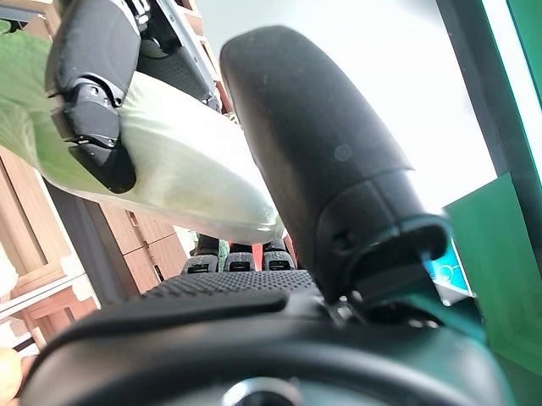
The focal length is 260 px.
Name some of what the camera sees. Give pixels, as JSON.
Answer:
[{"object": "cabbage", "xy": [186, 178]}]

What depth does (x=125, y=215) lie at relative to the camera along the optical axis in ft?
1.435
